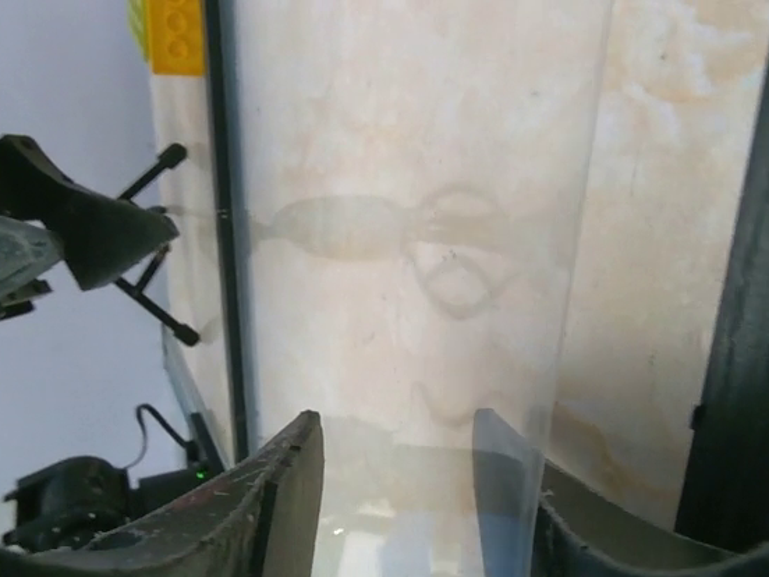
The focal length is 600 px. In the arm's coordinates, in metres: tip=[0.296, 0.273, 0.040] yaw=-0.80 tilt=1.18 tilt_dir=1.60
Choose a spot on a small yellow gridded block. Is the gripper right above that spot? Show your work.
Small yellow gridded block: at (165, 28)
Spot straight below the gripper: (485, 406)
Error right in the picture ≈ -0.299 m
Error up in the picture ≈ 0.165 m
Picture right, in the arm's axes = (cos(yaw), sin(yaw)) = (cos(-0.80), sin(-0.80)) = (0.697, -0.717)
Picture up, in the arm's axes = (-sin(yaw), cos(yaw)) = (0.717, 0.697)
Move = error right * picture right + error up * picture up = -0.299 * (0.697, -0.717) + 0.165 * (0.717, 0.697) = (-0.090, 0.329) m
Goal = tip + move = (0.296, 0.273) + (-0.090, 0.329) = (0.206, 0.602) m
Length of the move = sqrt((-0.090)^2 + 0.329^2) = 0.341 m
Lined up (within 0.02 m)? 0.341 >= 0.02, so no
